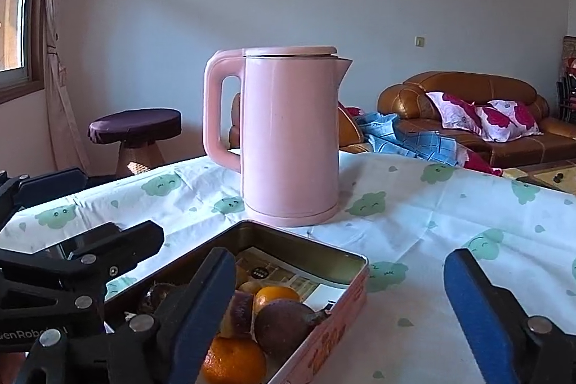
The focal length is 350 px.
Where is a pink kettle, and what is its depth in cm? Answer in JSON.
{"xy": [285, 163], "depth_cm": 43.0}
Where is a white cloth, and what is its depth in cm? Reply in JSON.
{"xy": [536, 240], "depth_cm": 38.4}
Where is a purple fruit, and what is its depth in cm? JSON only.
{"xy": [282, 324], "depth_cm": 21.3}
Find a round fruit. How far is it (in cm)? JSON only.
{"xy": [236, 361], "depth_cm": 19.3}
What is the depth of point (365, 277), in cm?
29.5
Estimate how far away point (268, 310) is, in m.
0.218
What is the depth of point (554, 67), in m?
3.687
